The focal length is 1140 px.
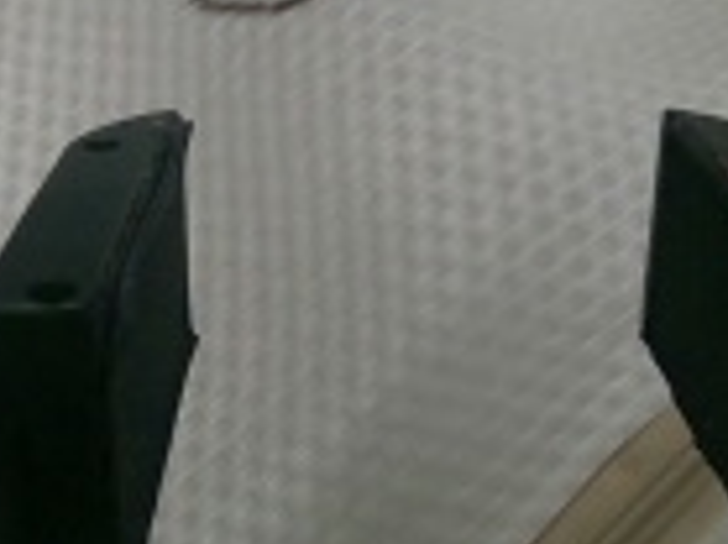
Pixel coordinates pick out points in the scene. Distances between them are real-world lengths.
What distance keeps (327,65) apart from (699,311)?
0.308 ft

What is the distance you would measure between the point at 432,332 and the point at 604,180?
0.036 meters

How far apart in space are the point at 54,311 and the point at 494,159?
0.341ft

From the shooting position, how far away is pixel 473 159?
0.165 meters

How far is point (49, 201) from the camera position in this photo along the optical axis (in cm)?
8.4

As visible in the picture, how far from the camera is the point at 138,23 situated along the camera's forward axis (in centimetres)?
17.7

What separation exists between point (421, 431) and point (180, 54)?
0.070 m

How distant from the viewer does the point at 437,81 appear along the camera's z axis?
172 mm

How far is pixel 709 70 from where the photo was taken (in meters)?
0.180

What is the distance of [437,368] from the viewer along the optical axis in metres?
0.152

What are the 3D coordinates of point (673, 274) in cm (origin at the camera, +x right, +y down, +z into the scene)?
(2.6, 0.0, 9.7)

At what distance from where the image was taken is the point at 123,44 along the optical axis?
6.87 inches

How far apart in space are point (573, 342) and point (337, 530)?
0.039m

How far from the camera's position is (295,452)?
0.148 metres

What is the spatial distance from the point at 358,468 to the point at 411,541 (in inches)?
0.43

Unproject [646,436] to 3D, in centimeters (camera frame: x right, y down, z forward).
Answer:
(3.5, 2.0, 14.6)

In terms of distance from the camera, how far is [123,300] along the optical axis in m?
0.075

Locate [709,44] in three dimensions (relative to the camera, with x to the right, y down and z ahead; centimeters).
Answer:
(5.6, -3.7, 18.3)
